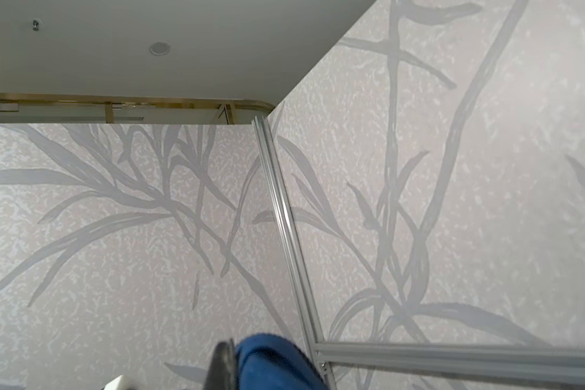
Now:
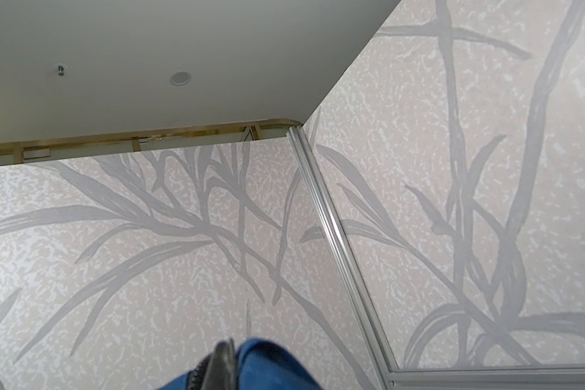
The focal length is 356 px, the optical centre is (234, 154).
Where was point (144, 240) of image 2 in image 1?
[106, 208]
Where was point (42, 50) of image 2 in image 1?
[17, 2]
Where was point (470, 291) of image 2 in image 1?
[386, 279]
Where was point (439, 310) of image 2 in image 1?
[361, 293]
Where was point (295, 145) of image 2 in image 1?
[259, 133]
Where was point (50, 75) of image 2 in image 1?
[23, 29]
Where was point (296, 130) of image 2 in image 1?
[261, 120]
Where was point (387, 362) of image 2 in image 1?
[315, 334]
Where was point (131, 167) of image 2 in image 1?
[99, 138]
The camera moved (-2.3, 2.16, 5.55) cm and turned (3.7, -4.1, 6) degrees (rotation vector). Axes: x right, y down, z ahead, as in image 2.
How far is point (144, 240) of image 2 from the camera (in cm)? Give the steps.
Same point in image 1: (106, 208)
Lens distortion: small, but non-square pixels can throw off triangulation
Estimated depth ~ 70.4 cm
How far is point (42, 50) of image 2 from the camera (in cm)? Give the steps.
Same point in image 1: (17, 2)
Lens distortion: small, but non-square pixels can throw off triangulation
Estimated depth ~ 184.8 cm
